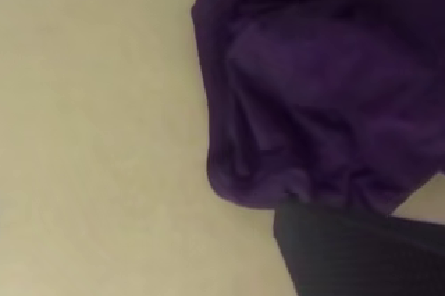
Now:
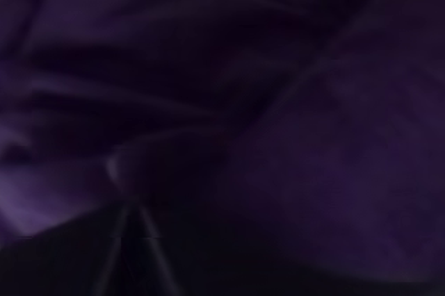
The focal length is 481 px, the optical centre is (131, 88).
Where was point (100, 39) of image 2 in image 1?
out of view
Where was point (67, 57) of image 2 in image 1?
out of view
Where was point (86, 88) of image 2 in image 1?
out of view
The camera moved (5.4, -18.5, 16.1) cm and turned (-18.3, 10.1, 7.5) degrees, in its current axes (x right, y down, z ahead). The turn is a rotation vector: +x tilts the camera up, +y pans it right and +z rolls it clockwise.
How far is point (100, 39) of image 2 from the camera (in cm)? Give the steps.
Same point in image 1: out of view, so can't triangulate
Estimated depth ≈ 15.9 cm
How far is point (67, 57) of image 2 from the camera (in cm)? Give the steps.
Same point in image 1: out of view, so can't triangulate
Estimated depth ≈ 16.1 cm
